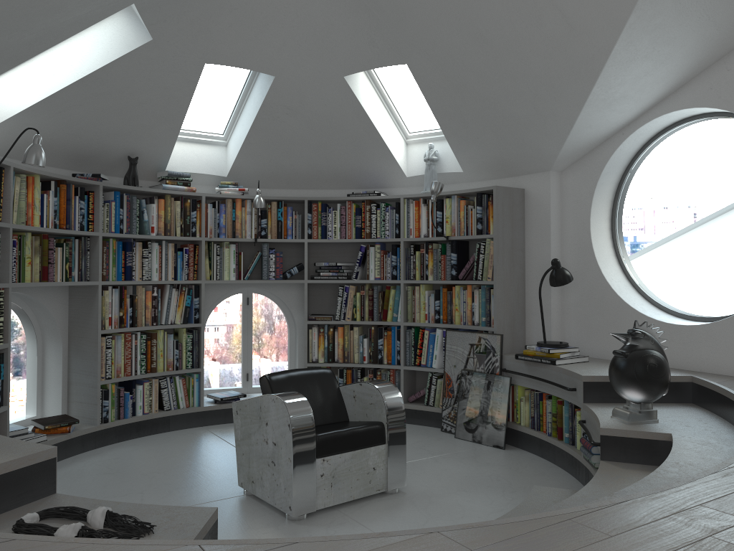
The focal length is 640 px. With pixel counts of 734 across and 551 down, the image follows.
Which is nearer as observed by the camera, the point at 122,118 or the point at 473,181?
the point at 122,118

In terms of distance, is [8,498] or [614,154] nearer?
[8,498]

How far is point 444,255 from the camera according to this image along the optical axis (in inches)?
219

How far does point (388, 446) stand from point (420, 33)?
109 inches

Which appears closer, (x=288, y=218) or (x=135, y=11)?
(x=135, y=11)

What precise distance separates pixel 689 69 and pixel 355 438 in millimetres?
3186

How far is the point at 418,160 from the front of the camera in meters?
5.91

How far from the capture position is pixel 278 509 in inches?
139

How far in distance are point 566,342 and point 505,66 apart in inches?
81.0

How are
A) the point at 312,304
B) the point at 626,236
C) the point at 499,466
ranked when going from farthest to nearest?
the point at 626,236
the point at 312,304
the point at 499,466

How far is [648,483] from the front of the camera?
8.17 feet

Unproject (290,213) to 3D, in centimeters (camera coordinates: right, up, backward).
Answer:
(-71, 40, -592)

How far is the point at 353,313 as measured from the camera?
5905 mm

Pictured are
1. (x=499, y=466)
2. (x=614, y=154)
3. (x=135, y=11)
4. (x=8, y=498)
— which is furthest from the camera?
(x=614, y=154)

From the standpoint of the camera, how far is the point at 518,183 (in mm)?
5396

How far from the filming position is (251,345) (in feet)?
20.4

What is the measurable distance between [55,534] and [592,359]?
3.89m

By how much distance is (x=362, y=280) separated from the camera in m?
5.85

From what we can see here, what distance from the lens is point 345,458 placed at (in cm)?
364

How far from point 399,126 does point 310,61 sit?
3.88ft

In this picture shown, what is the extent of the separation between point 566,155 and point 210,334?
2778 centimetres

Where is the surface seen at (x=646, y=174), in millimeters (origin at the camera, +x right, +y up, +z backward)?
(14577, 4252, -33088)

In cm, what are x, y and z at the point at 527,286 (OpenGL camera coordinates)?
(134, -25, -531)
